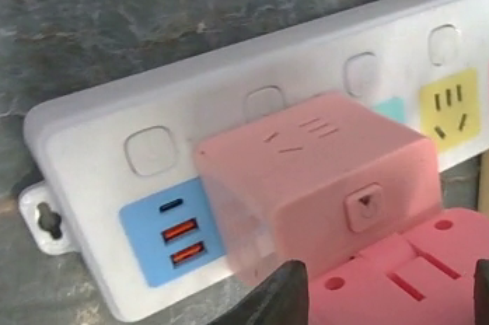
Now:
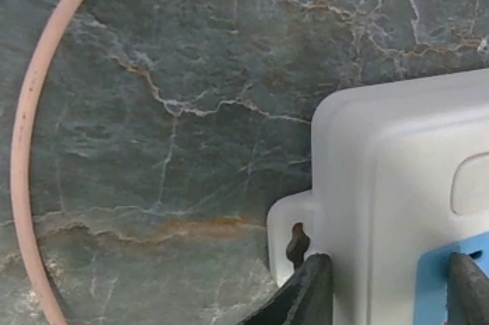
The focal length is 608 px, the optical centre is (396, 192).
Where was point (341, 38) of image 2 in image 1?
[75, 52]
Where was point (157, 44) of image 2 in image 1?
out of view
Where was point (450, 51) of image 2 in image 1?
[174, 38]
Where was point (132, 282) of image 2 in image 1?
out of view
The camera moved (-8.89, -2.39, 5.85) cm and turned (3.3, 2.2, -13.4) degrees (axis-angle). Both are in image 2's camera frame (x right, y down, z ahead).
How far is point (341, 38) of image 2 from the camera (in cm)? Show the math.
Match in image 1: (75, 52)
Lens distortion: small
With the camera's turn undone = (75, 52) rotated by (-3.3, -2.2, 13.4) degrees = (88, 12)
Shift in x = 88 - 341 = -253 px
Pixels from centre = 88 - 396 = -308 px
Depth = (focal length * move right - pixels from centre * move ahead) / shift = (608 * (-8.89) - (-308) * 5.85) / (-253) = (-5405.12 - (-1801.8)) / (-253) = -3603.32 / (-253) = 14.2 cm
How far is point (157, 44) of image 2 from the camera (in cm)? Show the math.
Match in image 1: out of view, so can't triangulate
Depth by eye ~ 11.9 cm
